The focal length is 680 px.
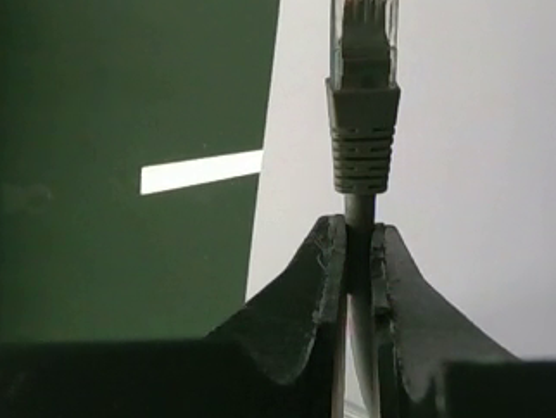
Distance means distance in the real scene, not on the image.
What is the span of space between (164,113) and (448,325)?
1209 mm

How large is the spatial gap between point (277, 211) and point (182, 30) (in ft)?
1.412

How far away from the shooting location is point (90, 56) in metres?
1.368

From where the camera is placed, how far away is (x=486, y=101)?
2.297 feet

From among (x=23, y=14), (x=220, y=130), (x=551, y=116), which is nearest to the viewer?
(x=551, y=116)

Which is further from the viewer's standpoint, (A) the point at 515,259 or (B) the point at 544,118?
(A) the point at 515,259

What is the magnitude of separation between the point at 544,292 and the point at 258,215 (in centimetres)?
42.6

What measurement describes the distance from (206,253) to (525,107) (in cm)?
73.1

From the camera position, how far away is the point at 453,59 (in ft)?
2.348

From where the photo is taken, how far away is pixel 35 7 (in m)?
1.451

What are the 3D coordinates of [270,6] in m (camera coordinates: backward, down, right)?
(-1.045, -0.318, -0.011)

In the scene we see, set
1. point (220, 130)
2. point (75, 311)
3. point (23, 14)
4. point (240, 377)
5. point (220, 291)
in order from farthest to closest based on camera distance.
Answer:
point (75, 311) > point (23, 14) > point (220, 291) > point (220, 130) > point (240, 377)

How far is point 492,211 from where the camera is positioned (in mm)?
721

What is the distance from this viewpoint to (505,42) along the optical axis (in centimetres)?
67.1

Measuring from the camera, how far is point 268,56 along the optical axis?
106.8cm

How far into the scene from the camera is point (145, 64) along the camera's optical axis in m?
1.270

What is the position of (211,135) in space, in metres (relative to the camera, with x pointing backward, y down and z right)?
(-1.196, -0.130, -0.113)

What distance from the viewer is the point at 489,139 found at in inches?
27.81

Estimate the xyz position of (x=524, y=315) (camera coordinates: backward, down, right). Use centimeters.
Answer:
(-72.3, 11.8, 27.1)

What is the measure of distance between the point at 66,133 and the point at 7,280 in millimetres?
483

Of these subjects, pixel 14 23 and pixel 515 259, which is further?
pixel 14 23

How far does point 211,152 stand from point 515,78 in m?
0.645

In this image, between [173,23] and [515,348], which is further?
[173,23]
